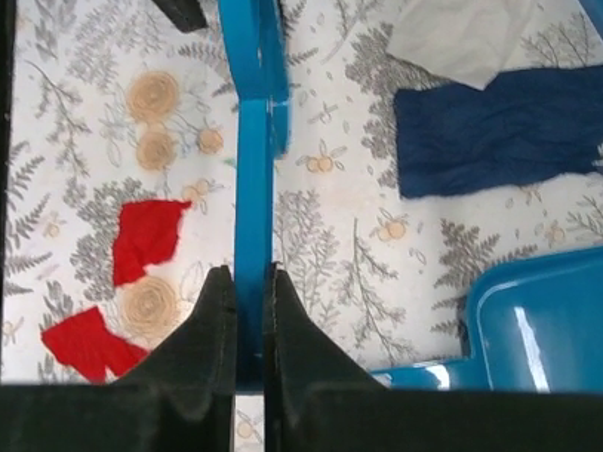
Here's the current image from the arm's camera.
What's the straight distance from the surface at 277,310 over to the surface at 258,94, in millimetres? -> About 64 millimetres.
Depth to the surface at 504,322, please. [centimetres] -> Its depth is about 33.5 centimetres.
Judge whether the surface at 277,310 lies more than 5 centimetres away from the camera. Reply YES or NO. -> YES
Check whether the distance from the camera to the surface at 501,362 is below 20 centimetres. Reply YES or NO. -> NO
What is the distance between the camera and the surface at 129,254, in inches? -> Roughly 14.9 inches.
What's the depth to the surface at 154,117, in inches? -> It's roughly 15.7 inches from the lens.
